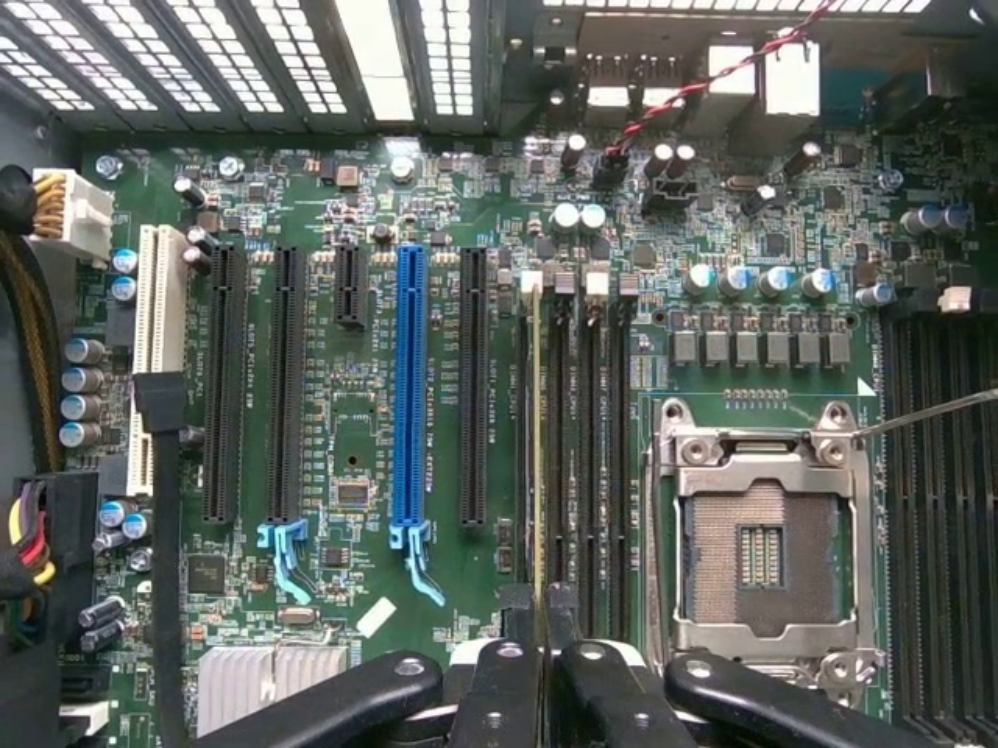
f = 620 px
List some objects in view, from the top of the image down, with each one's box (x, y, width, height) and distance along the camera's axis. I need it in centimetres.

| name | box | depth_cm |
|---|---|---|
| cylindrical capacitor | [560, 134, 26, 37] | 20.2 |
| cylindrical capacitor | [783, 142, 39, 37] | 20.4 |
| cylindrical capacitor | [644, 143, 31, 36] | 20.2 |
| cylindrical capacitor | [666, 145, 29, 34] | 20.2 |
| cylindrical capacitor | [173, 176, 33, 31] | 19.9 |
| cylindrical capacitor | [741, 184, 36, 33] | 20.2 |
| cylindrical capacitor | [900, 206, 43, 29] | 20.9 |
| black expansion slot | [203, 246, 45, 278] | 20.0 |
| black expansion slot | [458, 248, 32, 280] | 20.4 |
| black expansion slot | [265, 248, 42, 276] | 19.8 |
| cylindrical capacitor | [111, 248, 28, 28] | 20.0 |
| cylindrical capacitor | [681, 263, 33, 33] | 20.4 |
| cylindrical capacitor | [758, 266, 34, 32] | 20.4 |
| cylindrical capacitor | [802, 268, 32, 31] | 20.5 |
| cylindrical capacitor | [64, 338, 40, 27] | 19.8 |
| cylindrical capacitor | [61, 366, 43, 28] | 19.7 |
| cylindrical capacitor | [61, 394, 42, 27] | 19.6 |
| cylindrical capacitor | [59, 421, 42, 28] | 19.5 |
| cylindrical capacitor | [78, 597, 47, 31] | 19.4 |
| cylindrical capacitor | [80, 620, 45, 33] | 19.1 |

